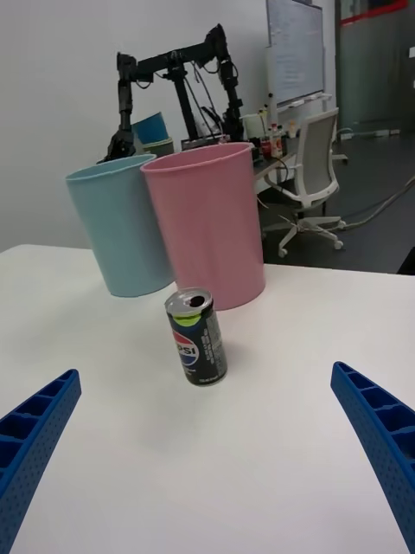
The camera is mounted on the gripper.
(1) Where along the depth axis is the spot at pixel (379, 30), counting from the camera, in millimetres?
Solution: Roughly 5389 mm
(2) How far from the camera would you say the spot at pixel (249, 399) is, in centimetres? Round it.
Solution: Roughly 36 cm
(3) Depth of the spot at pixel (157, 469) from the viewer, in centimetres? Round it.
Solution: Roughly 31 cm
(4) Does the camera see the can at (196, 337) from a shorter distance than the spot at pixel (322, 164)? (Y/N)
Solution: Y
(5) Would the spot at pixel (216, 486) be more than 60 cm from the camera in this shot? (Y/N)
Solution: N
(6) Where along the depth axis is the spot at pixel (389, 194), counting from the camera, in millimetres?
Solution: Roughly 3325 mm
